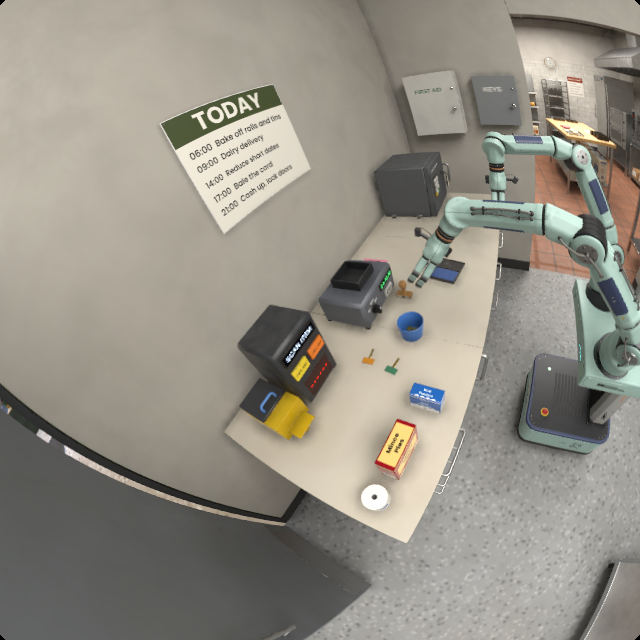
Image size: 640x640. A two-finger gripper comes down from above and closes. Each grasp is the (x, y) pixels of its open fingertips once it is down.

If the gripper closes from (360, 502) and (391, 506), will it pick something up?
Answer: Yes

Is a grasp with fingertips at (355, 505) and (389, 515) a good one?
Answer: No

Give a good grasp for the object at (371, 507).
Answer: [[361, 491], [395, 497]]

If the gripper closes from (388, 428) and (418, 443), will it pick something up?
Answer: Yes

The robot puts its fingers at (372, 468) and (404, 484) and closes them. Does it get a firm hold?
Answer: No

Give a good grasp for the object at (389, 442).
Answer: [[383, 440], [414, 451]]

